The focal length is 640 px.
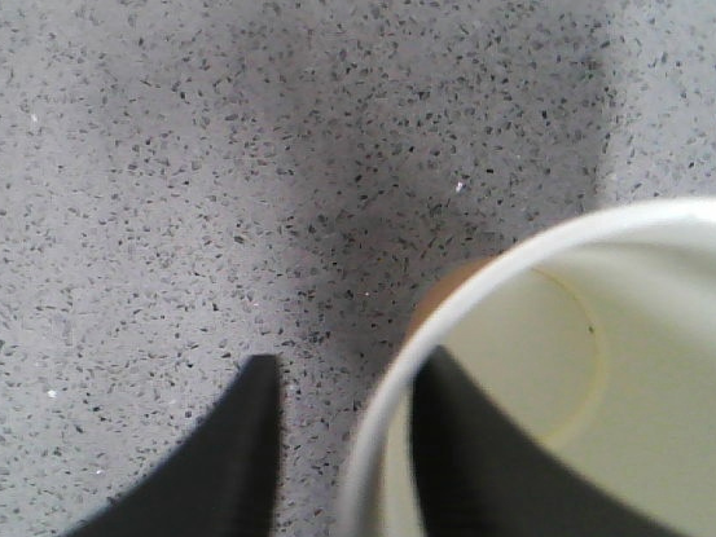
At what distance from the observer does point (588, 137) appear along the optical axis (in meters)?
0.203

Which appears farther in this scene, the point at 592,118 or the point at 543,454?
the point at 592,118

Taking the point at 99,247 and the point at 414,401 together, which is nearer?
the point at 414,401

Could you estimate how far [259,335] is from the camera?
206 millimetres

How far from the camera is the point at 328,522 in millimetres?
209

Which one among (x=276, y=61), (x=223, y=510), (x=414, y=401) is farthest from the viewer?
(x=276, y=61)

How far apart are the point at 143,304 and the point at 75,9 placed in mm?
98

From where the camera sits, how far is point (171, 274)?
0.205 meters

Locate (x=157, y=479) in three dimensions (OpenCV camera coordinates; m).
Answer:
(-0.024, 0.025, 0.077)

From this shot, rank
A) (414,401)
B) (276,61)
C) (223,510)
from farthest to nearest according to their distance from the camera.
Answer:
1. (276,61)
2. (414,401)
3. (223,510)

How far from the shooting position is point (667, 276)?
135 mm

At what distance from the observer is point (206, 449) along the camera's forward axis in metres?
0.084

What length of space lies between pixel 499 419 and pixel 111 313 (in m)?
0.150

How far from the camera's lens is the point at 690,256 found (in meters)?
0.120

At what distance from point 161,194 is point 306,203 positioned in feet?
0.154

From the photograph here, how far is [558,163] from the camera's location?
7.98 inches

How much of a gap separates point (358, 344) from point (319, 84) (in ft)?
0.276

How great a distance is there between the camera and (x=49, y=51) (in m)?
0.202

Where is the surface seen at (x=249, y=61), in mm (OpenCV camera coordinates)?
(-35, -67, 202)

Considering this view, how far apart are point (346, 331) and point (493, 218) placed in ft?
0.194

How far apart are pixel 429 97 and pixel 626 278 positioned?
0.085m

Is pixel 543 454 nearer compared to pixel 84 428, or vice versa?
pixel 543 454

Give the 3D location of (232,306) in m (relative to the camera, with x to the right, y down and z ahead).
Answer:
(-0.040, 0.012, 0.205)
